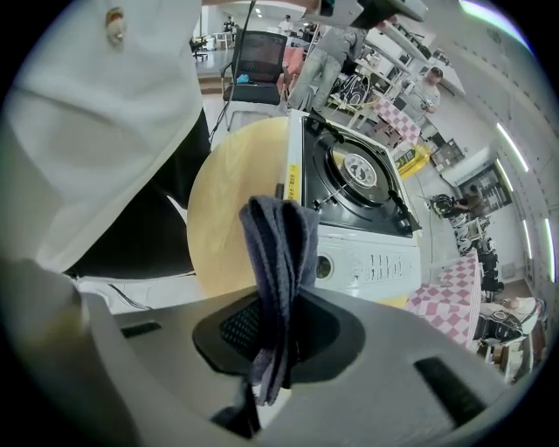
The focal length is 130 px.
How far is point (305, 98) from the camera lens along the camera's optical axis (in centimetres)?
138.4

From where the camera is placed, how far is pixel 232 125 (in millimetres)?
1254

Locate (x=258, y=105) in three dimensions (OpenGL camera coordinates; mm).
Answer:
(-318, 1604, -1489)

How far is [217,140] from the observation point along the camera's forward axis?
1138 millimetres

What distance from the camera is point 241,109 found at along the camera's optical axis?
4.543ft

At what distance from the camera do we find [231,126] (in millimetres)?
1246

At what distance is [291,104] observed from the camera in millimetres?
1556

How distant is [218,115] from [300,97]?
1.109m

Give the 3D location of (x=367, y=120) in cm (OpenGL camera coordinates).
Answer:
(191.6, 218.6, -219.3)

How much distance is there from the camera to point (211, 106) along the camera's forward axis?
1313mm

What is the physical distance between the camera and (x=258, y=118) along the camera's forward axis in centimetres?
138.0

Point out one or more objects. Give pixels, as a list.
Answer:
- cloth [279,245]
- stove [358,188]
